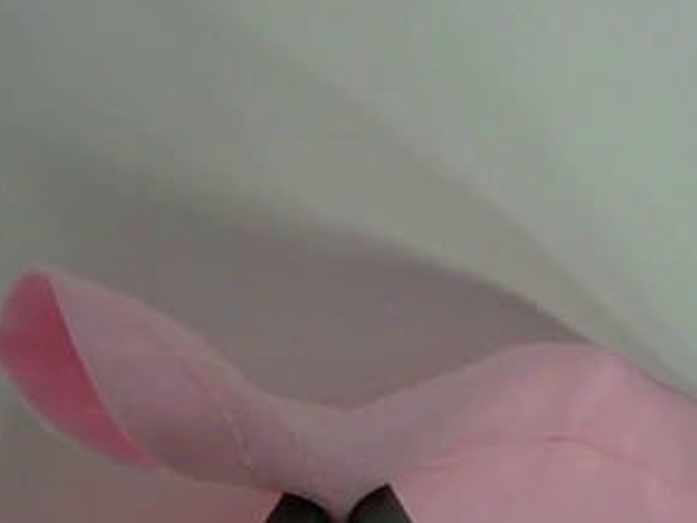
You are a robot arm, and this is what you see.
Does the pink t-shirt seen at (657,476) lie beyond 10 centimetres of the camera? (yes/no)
yes
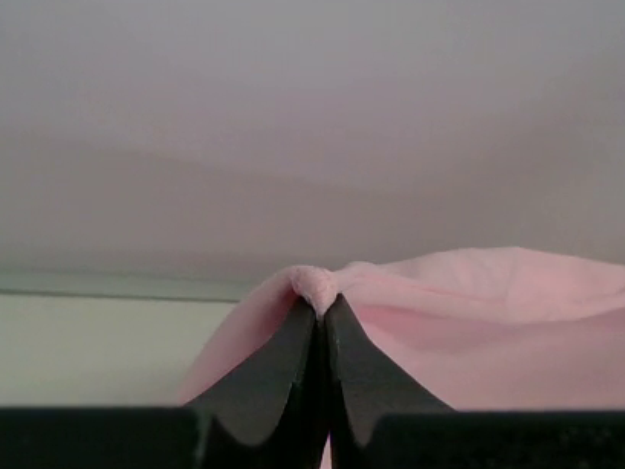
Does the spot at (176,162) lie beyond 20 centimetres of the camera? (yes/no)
yes
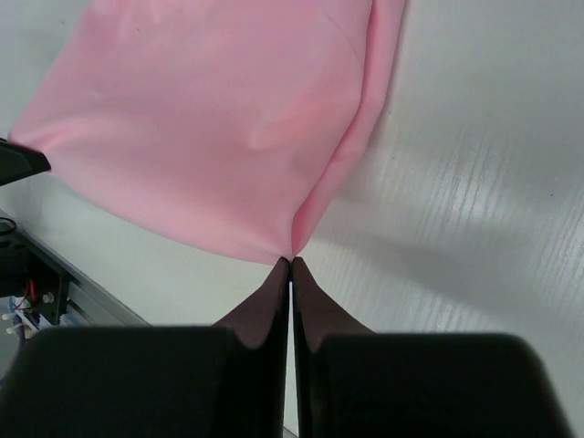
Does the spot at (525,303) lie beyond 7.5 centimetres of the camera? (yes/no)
yes
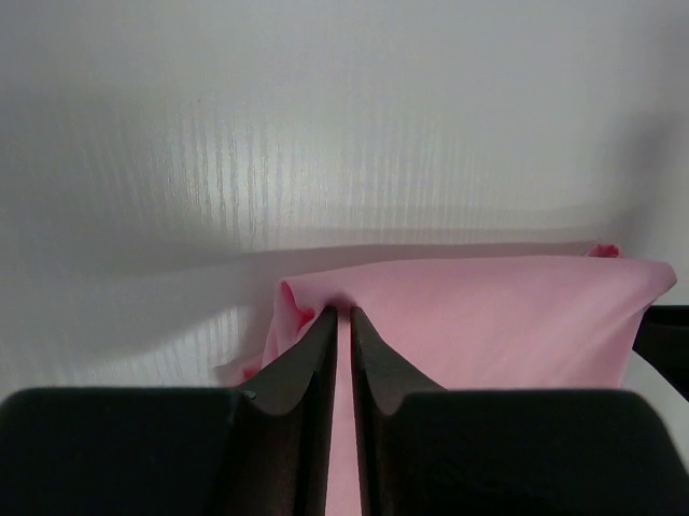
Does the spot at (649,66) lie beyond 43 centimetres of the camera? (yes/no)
no
